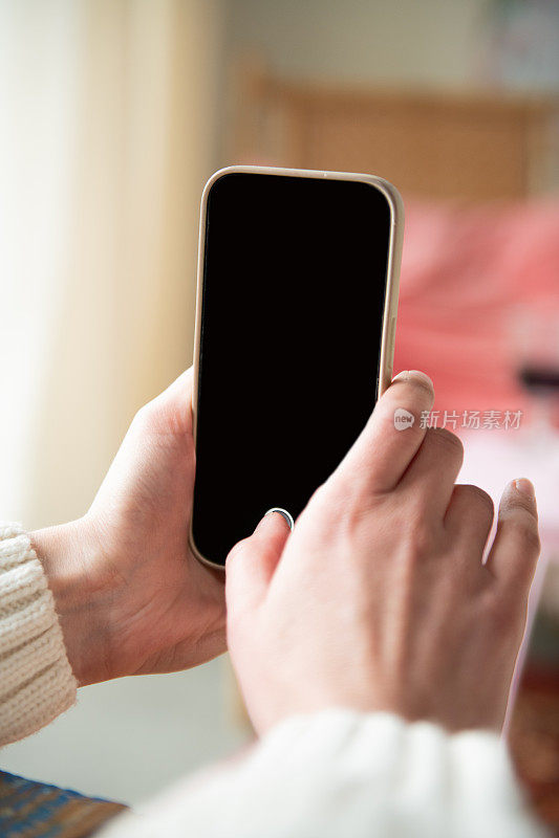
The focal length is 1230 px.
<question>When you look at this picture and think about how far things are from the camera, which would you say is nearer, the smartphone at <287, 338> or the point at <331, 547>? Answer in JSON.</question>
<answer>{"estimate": "point at <331, 547>"}</answer>
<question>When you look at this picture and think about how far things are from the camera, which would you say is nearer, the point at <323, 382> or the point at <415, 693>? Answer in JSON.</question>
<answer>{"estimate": "point at <415, 693>"}</answer>
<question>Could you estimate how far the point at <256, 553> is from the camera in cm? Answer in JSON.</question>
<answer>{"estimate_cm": 38.6}</answer>
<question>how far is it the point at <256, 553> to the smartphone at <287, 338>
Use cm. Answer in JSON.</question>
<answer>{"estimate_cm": 8.8}</answer>
